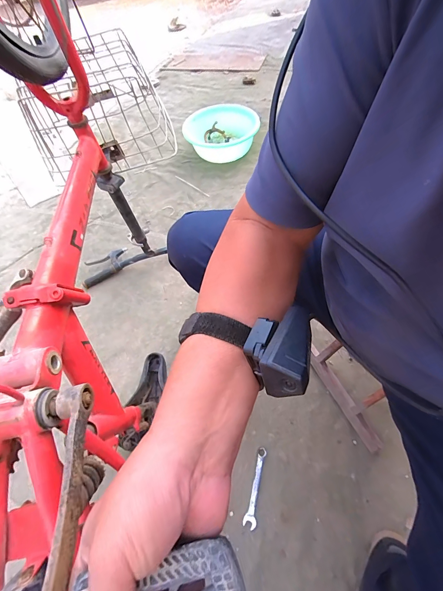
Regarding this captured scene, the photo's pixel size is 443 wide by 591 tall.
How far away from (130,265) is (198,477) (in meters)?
0.925

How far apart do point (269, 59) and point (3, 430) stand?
2.229 meters

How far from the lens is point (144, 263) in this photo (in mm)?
1029

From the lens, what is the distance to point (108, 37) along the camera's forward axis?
634 millimetres

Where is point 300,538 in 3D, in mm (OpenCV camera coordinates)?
(165, 502, 601)

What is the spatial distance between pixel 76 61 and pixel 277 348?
23.58 inches

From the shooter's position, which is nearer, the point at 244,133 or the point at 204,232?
the point at 204,232

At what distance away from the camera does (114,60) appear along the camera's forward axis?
68.7 centimetres

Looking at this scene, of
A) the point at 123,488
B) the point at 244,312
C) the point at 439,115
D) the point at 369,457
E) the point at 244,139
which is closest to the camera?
the point at 439,115

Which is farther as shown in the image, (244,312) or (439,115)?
(244,312)

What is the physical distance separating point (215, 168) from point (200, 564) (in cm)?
135.0

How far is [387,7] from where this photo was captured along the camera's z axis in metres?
0.135

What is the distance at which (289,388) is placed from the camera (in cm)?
19.2

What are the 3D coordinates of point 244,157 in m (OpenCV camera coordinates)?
(0.111, -0.645, 1.300)

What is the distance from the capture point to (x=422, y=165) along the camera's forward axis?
147mm

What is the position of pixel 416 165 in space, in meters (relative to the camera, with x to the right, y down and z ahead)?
(0.109, -0.073, 0.150)

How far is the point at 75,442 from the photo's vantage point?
25.4cm

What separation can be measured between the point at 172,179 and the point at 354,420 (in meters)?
1.192

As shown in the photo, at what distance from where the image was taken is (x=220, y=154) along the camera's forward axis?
1270 millimetres

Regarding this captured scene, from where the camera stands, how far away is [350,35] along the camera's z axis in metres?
0.157

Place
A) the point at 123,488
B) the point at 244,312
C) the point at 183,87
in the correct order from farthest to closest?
the point at 183,87 > the point at 244,312 > the point at 123,488

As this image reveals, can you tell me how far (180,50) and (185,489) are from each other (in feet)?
9.120
